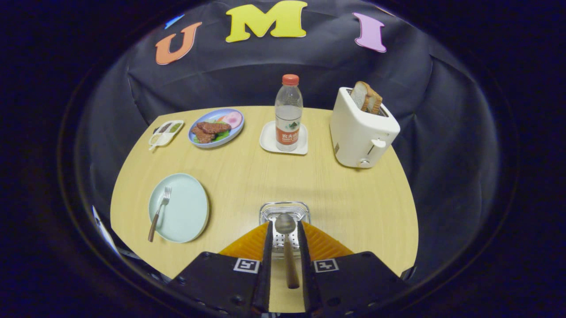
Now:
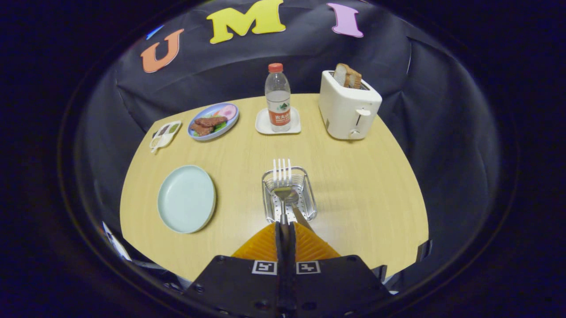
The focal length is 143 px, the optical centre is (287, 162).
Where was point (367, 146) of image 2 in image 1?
[374, 176]
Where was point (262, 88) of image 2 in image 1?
[272, 99]
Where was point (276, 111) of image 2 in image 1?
[284, 129]
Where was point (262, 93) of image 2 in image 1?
[272, 104]
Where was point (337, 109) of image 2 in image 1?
[350, 135]
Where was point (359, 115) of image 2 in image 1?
[372, 146]
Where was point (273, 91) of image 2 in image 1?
[285, 105]
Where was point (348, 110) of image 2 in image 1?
[362, 138]
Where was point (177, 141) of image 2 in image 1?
[176, 143]
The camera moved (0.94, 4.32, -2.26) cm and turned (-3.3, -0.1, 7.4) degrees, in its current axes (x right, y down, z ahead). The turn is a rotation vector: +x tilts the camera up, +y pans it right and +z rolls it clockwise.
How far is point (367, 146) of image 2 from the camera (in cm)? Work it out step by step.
Same point in image 1: (374, 176)
Lens distortion: too large to triangulate
Depth ≈ 38.1 cm
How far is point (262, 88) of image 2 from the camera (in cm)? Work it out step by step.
Same point in image 1: (272, 99)
Lens distortion: too large to triangulate
Depth ≈ 60.8 cm
